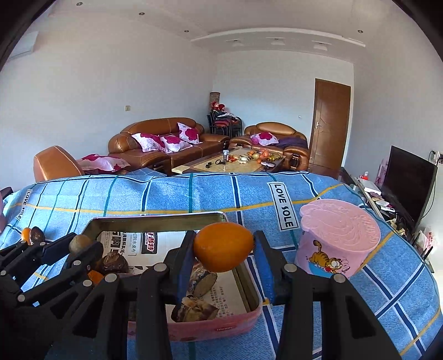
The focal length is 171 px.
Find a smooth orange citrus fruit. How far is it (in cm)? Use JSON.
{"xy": [223, 247], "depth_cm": 9.8}
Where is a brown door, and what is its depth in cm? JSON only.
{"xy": [327, 122], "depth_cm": 317.6}
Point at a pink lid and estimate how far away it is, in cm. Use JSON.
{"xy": [336, 237], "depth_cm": 13.1}
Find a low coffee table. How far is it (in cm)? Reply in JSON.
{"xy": [236, 166], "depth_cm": 160.4}
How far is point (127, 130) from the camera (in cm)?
213.1
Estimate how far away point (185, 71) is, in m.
2.939
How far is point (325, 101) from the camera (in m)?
3.014
